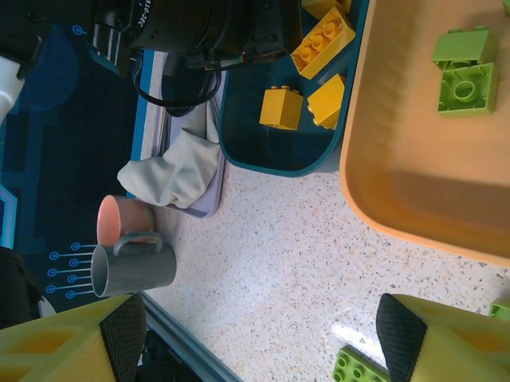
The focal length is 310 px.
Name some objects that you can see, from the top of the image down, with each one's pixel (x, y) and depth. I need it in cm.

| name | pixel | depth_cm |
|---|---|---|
| green toy block | [456, 48] | 21.6 |
| green toy block | [471, 91] | 21.9 |
| yellow toy block | [324, 103] | 29.3 |
| yellow toy block | [282, 107] | 33.3 |
| dark teal bin | [246, 144] | 36.6 |
| orange plastic bin | [410, 172] | 26.3 |
| gray cloth | [178, 177] | 47.8 |
| lavender plastic tray | [209, 203] | 46.5 |
| pink cup | [118, 216] | 53.6 |
| gray mug | [138, 262] | 49.3 |

